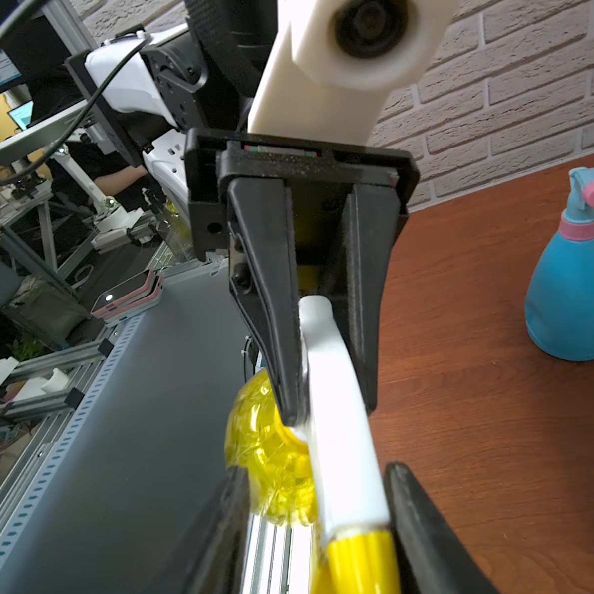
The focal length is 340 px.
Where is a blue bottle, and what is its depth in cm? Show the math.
Pixel: (576, 287)
Edges: (574, 169), (574, 361)
Size in the image = 361 - 169 = 192 px
Actual size ≈ 18.7 cm
Depth = focal length × actual size / size in the image = 340 × 18.7 / 192 = 33.1 cm
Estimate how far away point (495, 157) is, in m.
0.662
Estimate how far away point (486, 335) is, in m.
0.416
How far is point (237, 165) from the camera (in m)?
0.119
